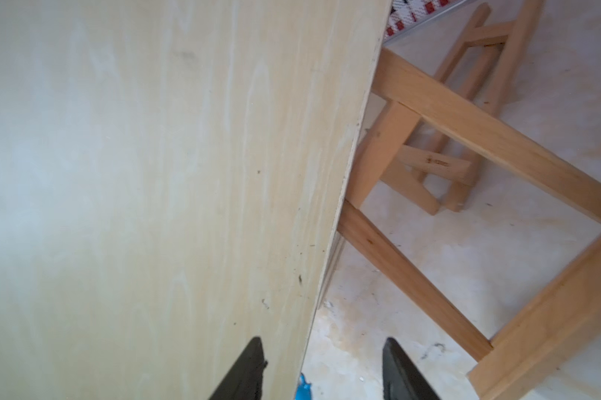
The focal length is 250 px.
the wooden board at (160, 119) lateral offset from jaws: left: 3.0 inches
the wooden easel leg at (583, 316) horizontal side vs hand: right
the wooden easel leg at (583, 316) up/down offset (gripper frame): down: 1.7 inches
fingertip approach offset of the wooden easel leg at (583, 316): 2.3 inches
